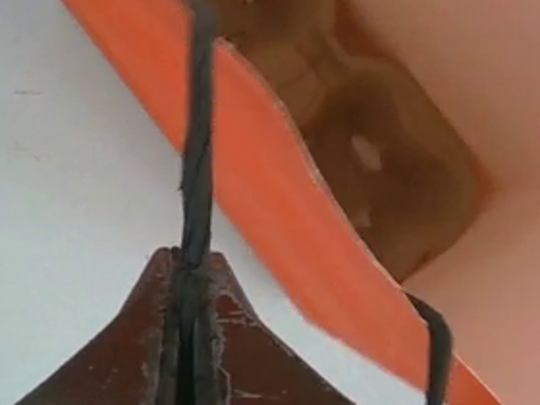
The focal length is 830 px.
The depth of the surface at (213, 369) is 9.0 cm.
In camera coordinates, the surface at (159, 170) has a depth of 42.7 cm.
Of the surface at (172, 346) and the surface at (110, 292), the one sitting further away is the surface at (110, 292).
